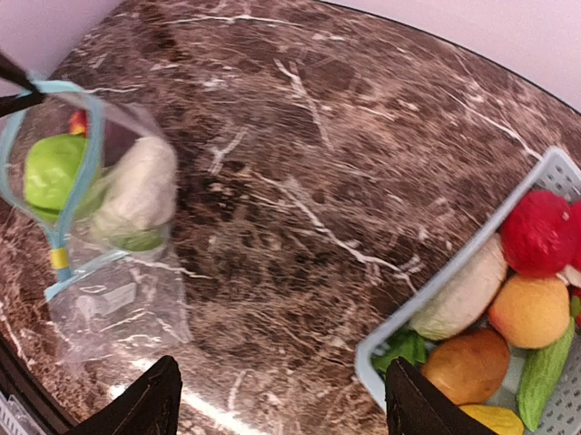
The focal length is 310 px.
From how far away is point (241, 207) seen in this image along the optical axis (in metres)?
0.323

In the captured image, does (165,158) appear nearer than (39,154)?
No

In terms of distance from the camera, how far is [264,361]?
26.9cm

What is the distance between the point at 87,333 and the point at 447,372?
0.363 m

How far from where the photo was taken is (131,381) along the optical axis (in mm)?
269

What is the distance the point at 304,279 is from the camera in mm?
291

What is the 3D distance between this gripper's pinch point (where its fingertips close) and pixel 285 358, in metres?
0.191

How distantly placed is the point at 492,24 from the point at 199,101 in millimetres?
458

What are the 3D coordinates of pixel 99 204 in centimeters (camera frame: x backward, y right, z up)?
(-23.7, -15.8, 1.2)

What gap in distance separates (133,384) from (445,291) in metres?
0.234

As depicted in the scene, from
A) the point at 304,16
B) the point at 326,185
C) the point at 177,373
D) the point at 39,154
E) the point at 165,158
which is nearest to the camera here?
the point at 177,373

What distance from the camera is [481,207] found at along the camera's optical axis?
296 mm

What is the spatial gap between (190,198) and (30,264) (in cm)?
25.8

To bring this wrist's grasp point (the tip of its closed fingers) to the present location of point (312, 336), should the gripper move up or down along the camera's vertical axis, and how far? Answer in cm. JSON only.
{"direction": "down", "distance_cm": 5.8}

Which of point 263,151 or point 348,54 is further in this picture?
point 348,54

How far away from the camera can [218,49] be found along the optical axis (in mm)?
414

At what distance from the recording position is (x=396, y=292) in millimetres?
278

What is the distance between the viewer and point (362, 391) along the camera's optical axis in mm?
250

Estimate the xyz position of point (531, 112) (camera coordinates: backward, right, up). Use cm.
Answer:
(-33.2, 36.1, 15.3)

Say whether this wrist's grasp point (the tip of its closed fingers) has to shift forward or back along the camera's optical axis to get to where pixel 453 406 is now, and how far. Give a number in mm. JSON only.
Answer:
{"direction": "back", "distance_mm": 34}

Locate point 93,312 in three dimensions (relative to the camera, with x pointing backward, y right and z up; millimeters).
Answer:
(-297, -214, -106)

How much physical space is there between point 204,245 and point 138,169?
10.7cm

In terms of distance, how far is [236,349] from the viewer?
275mm

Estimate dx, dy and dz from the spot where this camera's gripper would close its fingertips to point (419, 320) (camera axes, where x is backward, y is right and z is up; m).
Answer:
(-0.137, 0.114, -0.033)

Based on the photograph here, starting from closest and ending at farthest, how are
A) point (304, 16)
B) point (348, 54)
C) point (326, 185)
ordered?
point (326, 185), point (348, 54), point (304, 16)

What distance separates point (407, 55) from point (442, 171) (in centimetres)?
19.1

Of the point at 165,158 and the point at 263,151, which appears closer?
the point at 165,158
